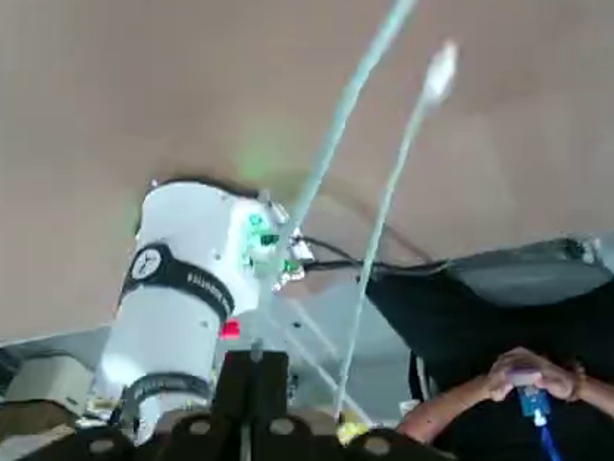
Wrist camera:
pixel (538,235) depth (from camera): 70 centimetres
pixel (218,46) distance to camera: 53 centimetres
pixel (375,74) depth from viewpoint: 54 centimetres
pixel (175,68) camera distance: 55 centimetres
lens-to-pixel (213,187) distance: 68 centimetres
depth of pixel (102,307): 93 centimetres
